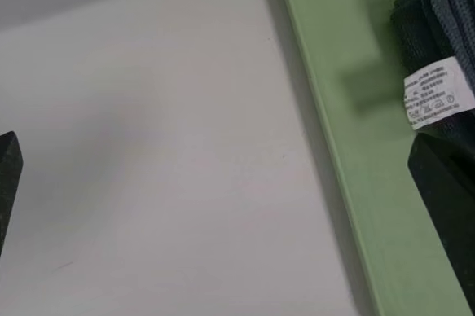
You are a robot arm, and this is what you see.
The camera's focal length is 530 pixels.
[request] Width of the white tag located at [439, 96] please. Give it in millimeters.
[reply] 30
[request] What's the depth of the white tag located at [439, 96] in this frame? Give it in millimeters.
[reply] 234
